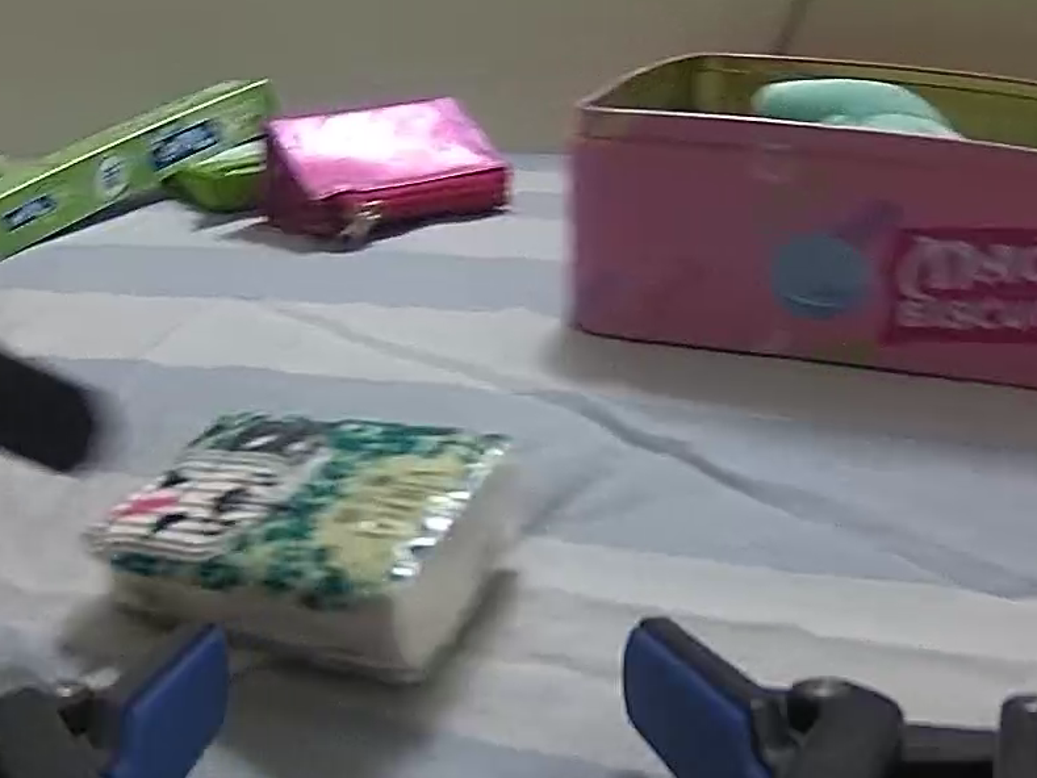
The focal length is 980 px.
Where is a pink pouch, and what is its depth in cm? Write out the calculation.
Position in the image: (345, 175)
Endpoints: (264, 188), (501, 159)
Size in the image = √((501 - 264)² + (188 - 159)²) = 239 px
Physical size ≈ 10.8 cm
Depth = focal length · physical size / size in the image = 980 · 10.8 / 239 = 44.3 cm
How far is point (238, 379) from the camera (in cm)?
29.3
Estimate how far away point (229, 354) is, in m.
0.310
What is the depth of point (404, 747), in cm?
16.0
